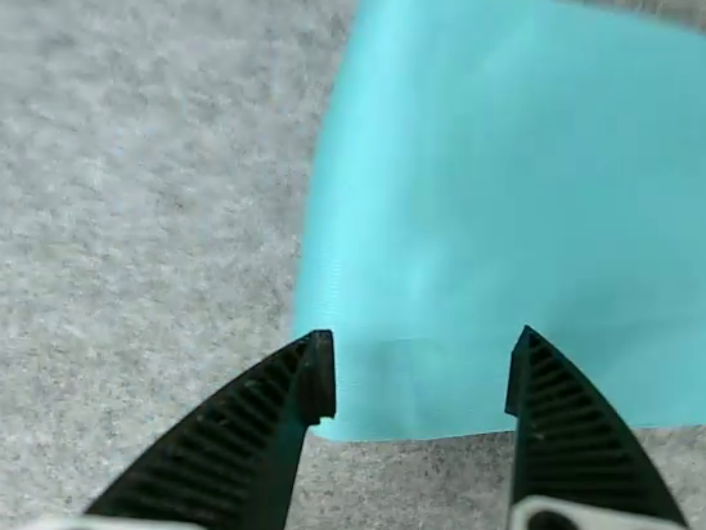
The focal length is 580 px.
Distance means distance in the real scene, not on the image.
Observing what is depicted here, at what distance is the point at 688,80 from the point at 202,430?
0.16 m

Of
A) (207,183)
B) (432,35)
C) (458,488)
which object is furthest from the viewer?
(458,488)

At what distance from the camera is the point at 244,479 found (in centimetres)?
8.9

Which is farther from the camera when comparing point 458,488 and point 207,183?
point 458,488

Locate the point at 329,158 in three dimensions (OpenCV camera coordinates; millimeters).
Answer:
(-7, -32, 175)

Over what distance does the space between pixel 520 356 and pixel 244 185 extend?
0.358 ft

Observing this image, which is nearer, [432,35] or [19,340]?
[432,35]

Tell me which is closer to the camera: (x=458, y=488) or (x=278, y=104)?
(x=278, y=104)

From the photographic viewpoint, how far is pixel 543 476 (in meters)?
0.09

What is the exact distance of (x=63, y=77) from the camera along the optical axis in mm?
177

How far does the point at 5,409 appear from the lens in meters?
0.23

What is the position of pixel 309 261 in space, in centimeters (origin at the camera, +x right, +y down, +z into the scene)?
(-1.4, -0.1, 19.0)

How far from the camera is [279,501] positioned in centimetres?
10.1

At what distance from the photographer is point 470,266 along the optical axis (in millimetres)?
173

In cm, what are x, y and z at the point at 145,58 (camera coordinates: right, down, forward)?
(-6.2, -6.2, 17.4)

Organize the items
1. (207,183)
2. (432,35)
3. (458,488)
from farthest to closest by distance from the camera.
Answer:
(458,488) → (207,183) → (432,35)

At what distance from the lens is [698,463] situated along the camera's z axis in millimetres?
238

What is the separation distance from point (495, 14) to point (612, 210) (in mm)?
66

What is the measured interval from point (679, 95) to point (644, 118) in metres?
0.01

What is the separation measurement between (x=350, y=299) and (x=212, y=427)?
0.273 feet

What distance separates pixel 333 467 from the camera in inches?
9.50

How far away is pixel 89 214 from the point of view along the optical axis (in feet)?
0.64
